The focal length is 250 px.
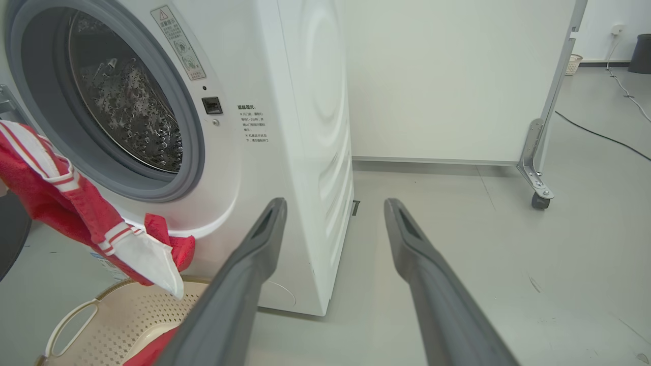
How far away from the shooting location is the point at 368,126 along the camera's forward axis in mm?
849

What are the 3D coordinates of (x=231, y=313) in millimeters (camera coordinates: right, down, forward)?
(-22, 28, 60)

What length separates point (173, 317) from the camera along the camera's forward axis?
1.758ft

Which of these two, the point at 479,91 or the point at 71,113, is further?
the point at 479,91

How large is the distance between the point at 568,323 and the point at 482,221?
12.28 inches

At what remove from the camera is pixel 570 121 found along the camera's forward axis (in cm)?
121.7

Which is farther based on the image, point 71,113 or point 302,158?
point 71,113

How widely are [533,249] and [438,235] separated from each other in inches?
9.09

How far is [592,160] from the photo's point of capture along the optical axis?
0.91m

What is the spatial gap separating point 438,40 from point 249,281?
32.24 inches

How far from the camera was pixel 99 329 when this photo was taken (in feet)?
1.49

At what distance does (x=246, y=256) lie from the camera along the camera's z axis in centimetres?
7.6

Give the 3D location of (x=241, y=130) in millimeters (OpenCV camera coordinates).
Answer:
(-96, -81, 292)

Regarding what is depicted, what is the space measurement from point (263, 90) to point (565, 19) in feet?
2.60

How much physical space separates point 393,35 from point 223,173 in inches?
24.59

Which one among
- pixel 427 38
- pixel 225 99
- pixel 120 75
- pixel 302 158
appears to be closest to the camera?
pixel 225 99

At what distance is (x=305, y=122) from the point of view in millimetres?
355

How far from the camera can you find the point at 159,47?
0.919ft

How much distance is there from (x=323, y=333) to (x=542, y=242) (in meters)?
0.61

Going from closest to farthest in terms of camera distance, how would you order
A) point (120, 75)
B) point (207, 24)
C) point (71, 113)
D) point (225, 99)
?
point (207, 24) → point (225, 99) → point (71, 113) → point (120, 75)

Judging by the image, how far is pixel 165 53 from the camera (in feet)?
0.93

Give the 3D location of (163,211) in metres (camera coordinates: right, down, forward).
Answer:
(-0.286, 0.022, 0.441)

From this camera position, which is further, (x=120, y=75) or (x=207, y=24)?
(x=120, y=75)
